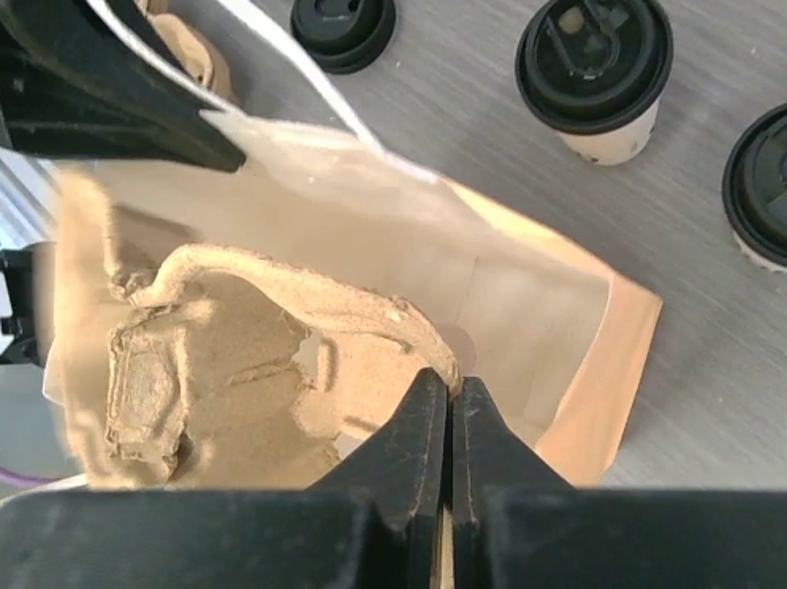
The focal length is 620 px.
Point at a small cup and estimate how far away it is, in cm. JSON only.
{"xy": [594, 56], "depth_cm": 34.1}
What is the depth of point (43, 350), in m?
0.438
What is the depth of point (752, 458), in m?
0.405
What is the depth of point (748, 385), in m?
0.410
